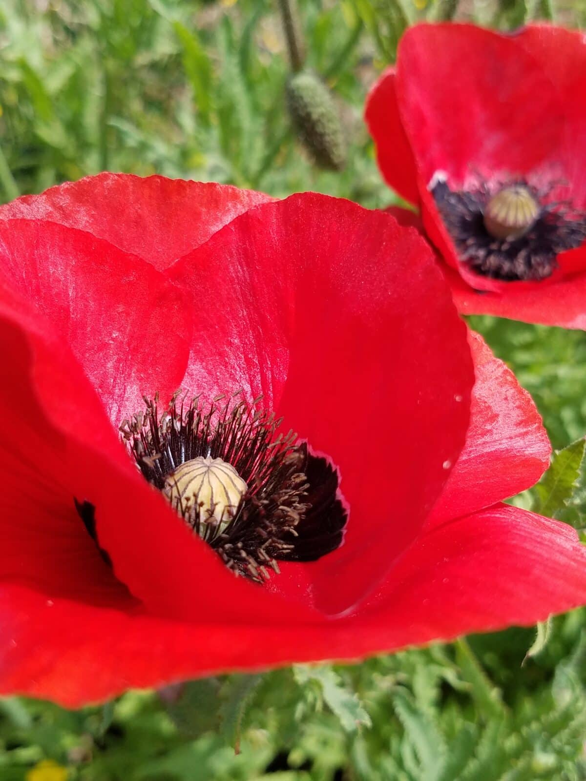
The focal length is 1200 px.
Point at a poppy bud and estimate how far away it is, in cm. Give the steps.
Pixel: (316, 119)
Opposite edges: (297, 73), (338, 170)
Apparent span = √((338 - 297)² + (170 - 73)²) = 105 px
True span ≈ 1.9 cm
Distance = focal length × true span / apparent span = 1200 × 1.9 / 105 = 21.7 cm
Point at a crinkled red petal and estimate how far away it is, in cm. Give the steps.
Pixel: (339, 362)
Opposite edges: (273, 203), (411, 541)
Apparent span = √((411 - 273)² + (541 - 203)²) = 365 px
True span ≈ 4.3 cm
Distance = focal length × true span / apparent span = 1200 × 4.3 / 365 = 14.1 cm
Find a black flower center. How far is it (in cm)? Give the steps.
Pixel: (239, 481)
Opposite edges: (137, 414), (336, 546)
Apparent span = √((336 - 137)² + (546 - 414)²) = 239 px
True span ≈ 3.0 cm
Distance = focal length × true span / apparent span = 1200 × 3.0 / 239 = 15.1 cm
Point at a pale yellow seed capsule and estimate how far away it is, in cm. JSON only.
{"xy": [205, 494], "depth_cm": 14.2}
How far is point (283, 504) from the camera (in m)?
0.15
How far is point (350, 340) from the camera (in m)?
0.14
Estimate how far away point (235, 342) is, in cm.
15.0
